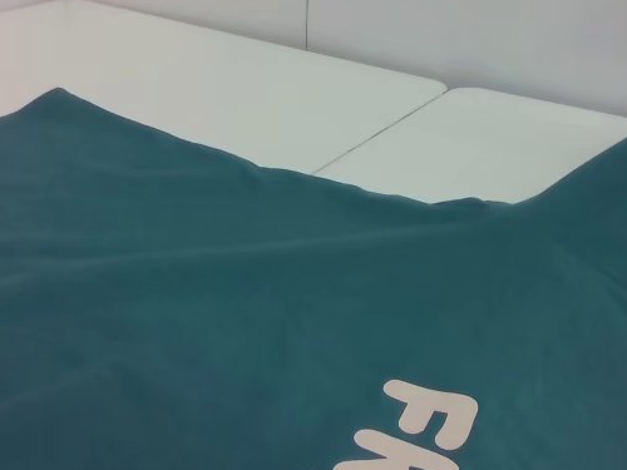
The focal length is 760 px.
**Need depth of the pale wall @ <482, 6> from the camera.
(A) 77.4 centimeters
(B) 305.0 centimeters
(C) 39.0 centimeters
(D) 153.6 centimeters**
A

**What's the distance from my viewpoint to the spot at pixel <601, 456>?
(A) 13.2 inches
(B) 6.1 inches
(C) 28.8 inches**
A

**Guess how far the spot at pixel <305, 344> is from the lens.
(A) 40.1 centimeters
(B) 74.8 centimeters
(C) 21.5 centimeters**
A

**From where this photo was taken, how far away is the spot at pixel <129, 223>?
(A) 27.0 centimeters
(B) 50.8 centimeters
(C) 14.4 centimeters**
B

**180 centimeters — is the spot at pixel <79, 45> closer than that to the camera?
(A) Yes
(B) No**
A

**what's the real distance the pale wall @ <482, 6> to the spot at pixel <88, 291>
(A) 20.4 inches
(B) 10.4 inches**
A

